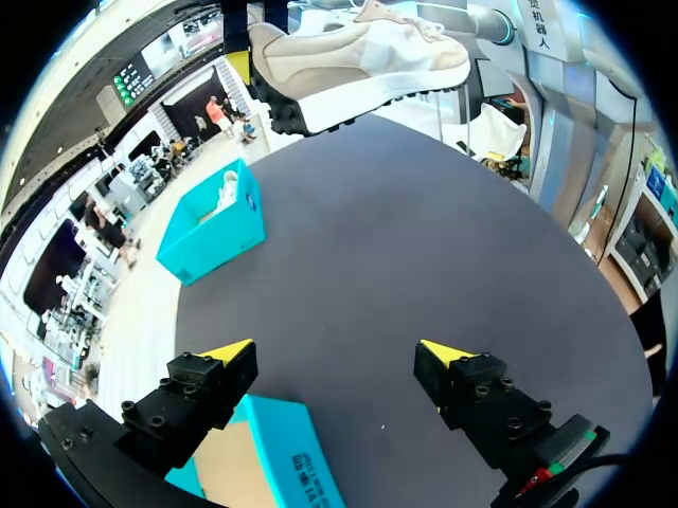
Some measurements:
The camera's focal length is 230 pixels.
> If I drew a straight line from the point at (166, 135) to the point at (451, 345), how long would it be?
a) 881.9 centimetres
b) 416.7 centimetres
a) 881.9 centimetres
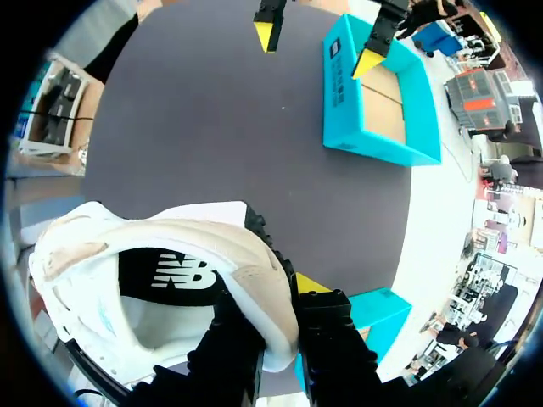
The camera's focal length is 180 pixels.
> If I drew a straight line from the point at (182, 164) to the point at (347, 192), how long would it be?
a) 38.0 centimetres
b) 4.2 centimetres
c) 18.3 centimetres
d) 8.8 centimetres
a) 38.0 centimetres
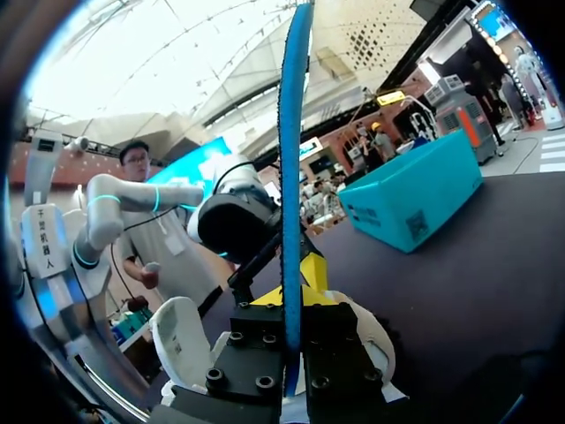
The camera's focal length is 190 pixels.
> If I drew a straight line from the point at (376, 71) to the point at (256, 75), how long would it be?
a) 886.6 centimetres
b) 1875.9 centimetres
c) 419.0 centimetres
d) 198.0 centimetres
c) 419.0 centimetres
